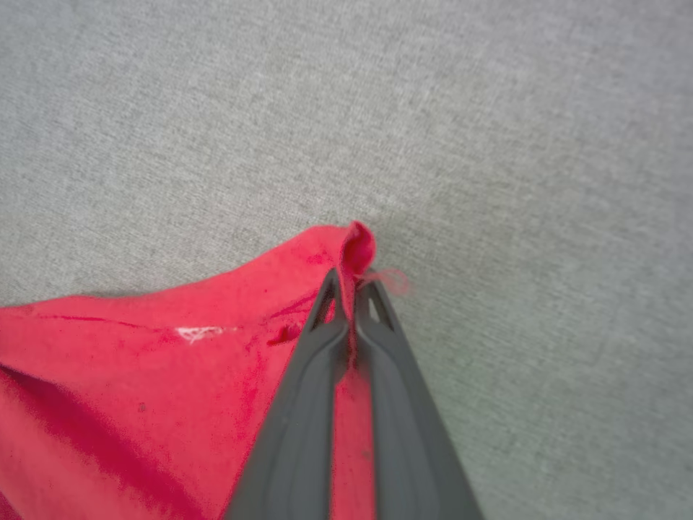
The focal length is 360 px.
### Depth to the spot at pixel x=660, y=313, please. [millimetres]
120

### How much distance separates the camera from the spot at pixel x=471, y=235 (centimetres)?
12.9

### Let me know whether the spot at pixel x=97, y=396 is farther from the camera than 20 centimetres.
No

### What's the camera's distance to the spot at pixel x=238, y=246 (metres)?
0.142

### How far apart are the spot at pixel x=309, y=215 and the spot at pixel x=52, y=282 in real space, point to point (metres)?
0.124

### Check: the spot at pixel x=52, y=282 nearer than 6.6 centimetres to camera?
No

